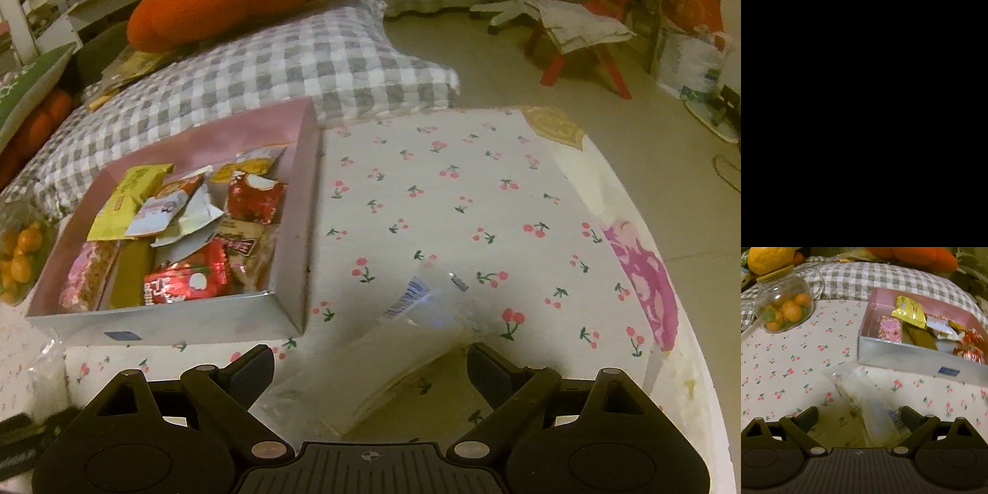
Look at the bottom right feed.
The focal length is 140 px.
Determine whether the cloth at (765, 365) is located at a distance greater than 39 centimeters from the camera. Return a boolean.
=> False
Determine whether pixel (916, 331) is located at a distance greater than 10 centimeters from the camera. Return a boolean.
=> True
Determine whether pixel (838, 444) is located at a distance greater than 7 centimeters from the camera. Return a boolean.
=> True
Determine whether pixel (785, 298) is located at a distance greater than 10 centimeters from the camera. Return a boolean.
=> True
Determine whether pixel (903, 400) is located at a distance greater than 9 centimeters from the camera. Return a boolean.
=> True
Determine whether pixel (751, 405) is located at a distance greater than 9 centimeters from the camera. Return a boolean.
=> True
